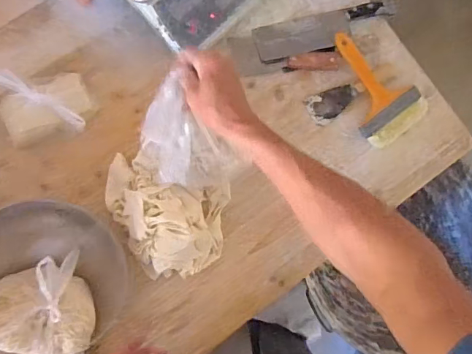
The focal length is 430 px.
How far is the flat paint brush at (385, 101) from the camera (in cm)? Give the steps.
Edge pixels: (335, 34), (420, 119)
True size parallel to the image plane ~ 21.3 cm
Size in pixels = sqrt((420 - 335)**2 + (119 - 34)**2) = 120 px
Depth = focal length * true size / size in pixels = 430 * 21.3 / 120 = 76.3 cm
